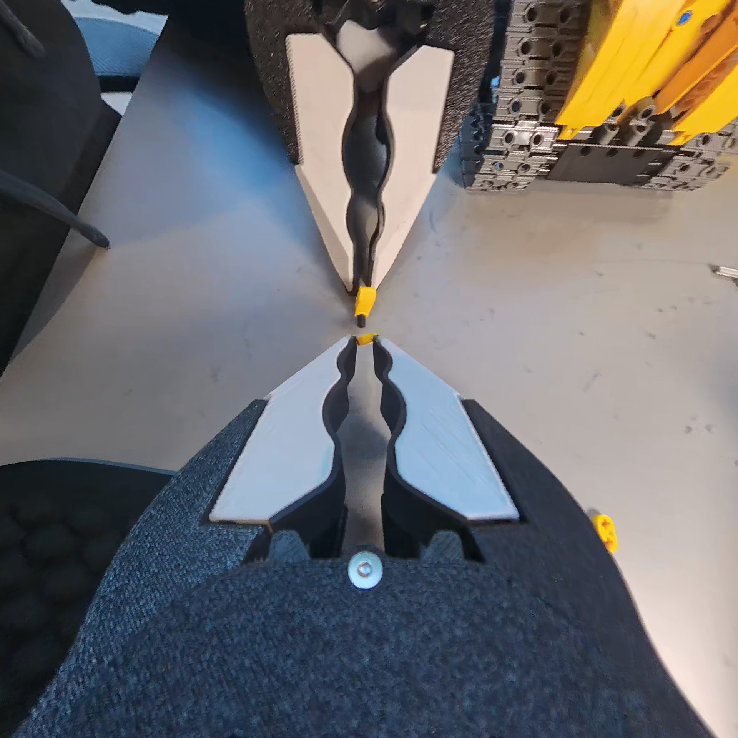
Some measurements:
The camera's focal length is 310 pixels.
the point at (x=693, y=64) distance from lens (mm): 148
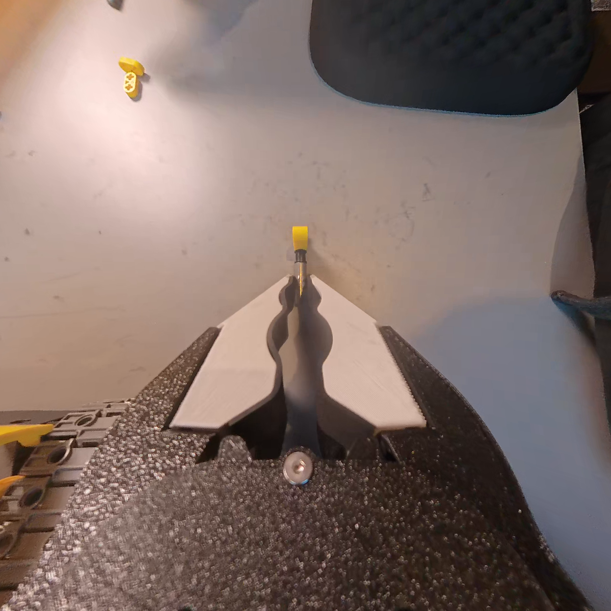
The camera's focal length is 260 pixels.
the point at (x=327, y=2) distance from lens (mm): 166
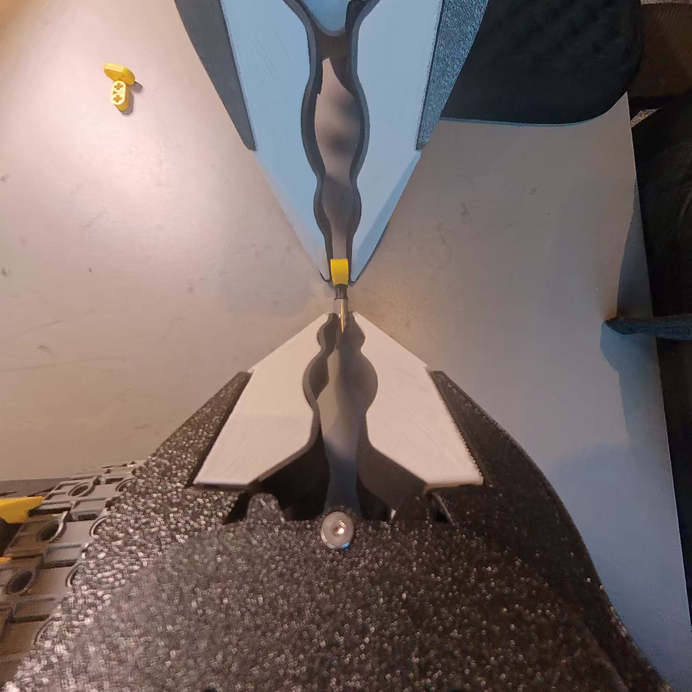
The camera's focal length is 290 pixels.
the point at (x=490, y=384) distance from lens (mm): 153
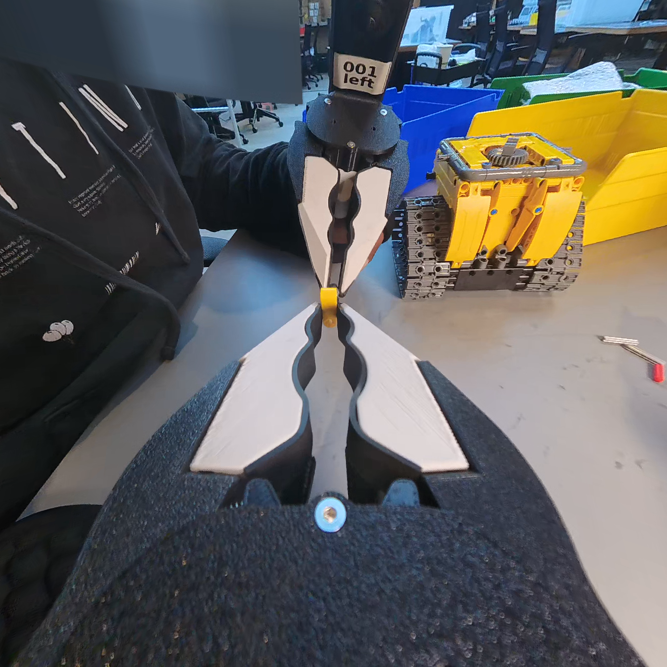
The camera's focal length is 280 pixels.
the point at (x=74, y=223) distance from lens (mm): 206
